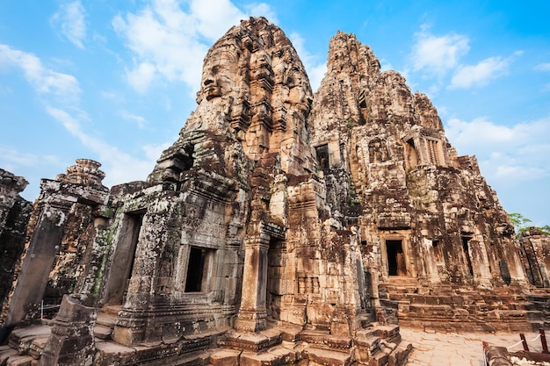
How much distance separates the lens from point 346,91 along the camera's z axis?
2878cm

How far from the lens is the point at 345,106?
2698 cm

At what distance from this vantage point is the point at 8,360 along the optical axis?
4324mm

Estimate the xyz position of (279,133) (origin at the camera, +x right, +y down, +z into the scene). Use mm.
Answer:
(164, -1671, 9234)

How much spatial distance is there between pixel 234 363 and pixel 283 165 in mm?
5452

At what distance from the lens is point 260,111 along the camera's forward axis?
8.96 metres

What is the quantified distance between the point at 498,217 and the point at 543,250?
367cm

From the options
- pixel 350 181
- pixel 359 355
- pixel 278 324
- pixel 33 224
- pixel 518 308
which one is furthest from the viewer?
pixel 350 181

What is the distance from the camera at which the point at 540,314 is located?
13.2 m

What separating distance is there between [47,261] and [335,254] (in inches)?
246

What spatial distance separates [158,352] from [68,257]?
9075 mm

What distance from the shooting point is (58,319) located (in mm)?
3877

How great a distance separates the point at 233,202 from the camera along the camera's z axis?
6875 millimetres

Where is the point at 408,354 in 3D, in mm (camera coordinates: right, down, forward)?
(3552, 4542, 7207)

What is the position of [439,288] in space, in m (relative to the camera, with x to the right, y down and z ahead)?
(8.91, 5.70, 14.70)

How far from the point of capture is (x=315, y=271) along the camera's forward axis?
676 centimetres

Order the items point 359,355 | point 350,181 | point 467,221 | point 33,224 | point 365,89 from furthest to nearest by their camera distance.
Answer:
point 365,89 > point 350,181 > point 467,221 > point 33,224 > point 359,355

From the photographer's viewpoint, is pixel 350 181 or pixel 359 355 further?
pixel 350 181

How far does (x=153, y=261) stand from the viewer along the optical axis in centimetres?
504

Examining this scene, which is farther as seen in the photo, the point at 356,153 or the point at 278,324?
the point at 356,153

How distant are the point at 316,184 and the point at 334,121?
62.1 feet

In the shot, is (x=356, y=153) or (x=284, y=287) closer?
(x=284, y=287)

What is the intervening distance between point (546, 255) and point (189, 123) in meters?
25.4
